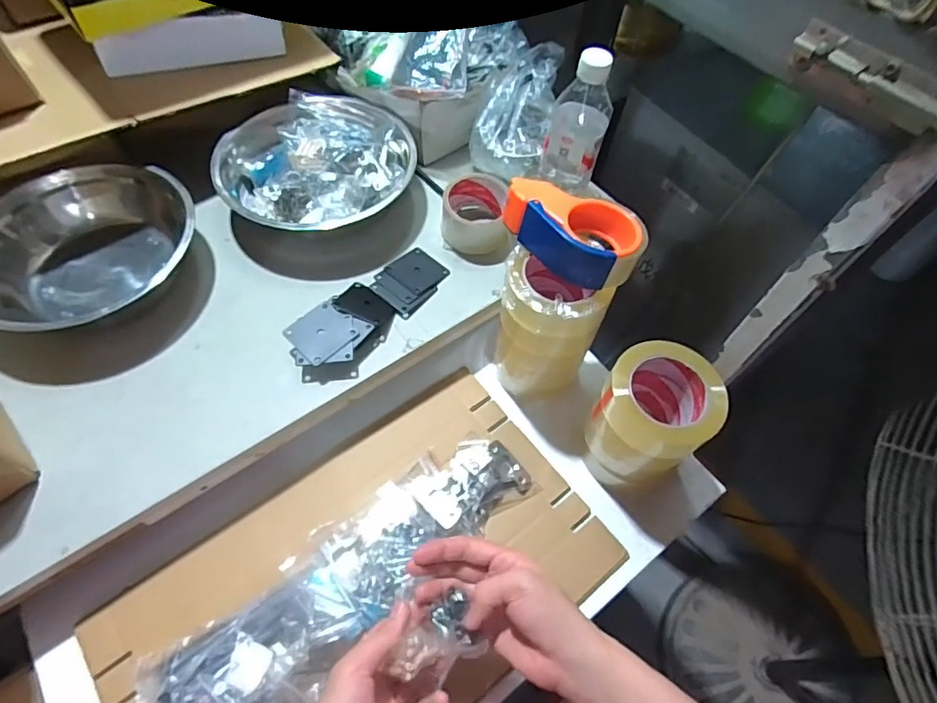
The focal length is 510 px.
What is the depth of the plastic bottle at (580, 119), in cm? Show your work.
Endpoints: (603, 46), (556, 185)
Actual size ≈ 16.8 cm
Apparent size = sqrt((603 - 556)^2 + (185 - 46)^2) = 147 px
Depth = focal length * actual size / apparent size = 510 * 16.8 / 147 = 58.3 cm
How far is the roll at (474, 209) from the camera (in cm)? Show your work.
Endpoints: (474, 173), (474, 256)
Actual size ≈ 10.8 cm
Apparent size = 256 - 173 = 83 px
Depth = focal length * actual size / apparent size = 510 * 10.8 / 83 = 66.4 cm
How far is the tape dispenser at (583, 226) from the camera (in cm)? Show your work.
Endpoints: (503, 209), (642, 254)
Actual size ≈ 14.8 cm
Apparent size = sqrt((642 - 503)^2 + (254 - 209)^2) = 146 px
Depth = focal length * actual size / apparent size = 510 * 14.8 / 146 = 51.7 cm
